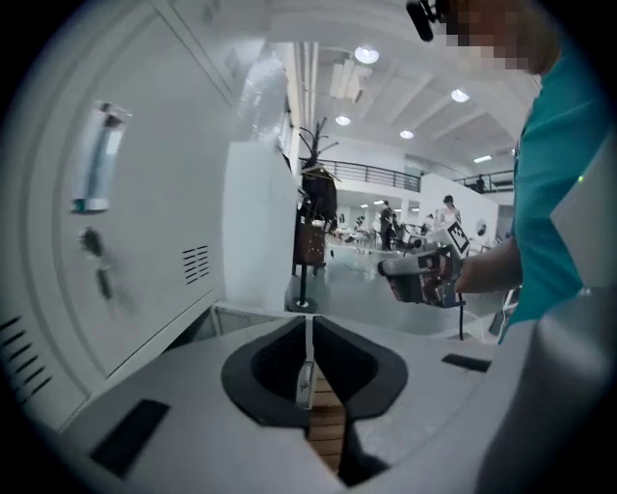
- distance from camera to the point at [296, 312]: 1.22 metres
- the point at [363, 172] ↔ the point at [222, 327] distance: 6.48 metres
- measured depth of the point at [243, 119]: 0.30 metres
- depth to the point at [363, 172]: 5.38 metres
